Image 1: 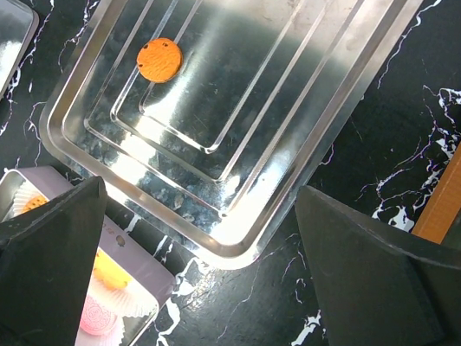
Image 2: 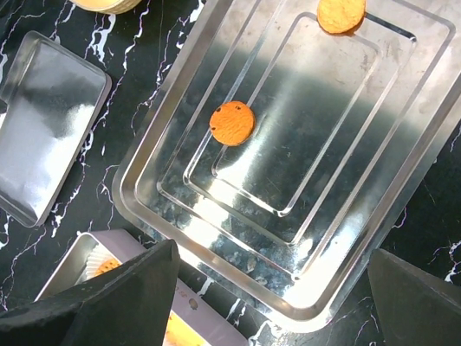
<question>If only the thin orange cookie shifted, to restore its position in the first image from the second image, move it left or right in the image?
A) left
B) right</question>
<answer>A)</answer>
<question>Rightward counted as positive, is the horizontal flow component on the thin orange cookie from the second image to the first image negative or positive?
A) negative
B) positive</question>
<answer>A)</answer>
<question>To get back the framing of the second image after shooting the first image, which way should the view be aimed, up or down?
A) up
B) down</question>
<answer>A)</answer>
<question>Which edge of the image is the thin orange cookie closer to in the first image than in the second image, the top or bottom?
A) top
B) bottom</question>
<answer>A)</answer>
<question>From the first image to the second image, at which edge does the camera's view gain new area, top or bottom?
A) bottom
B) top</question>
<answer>B)</answer>
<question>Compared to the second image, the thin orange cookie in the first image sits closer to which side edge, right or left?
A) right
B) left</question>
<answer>B)</answer>
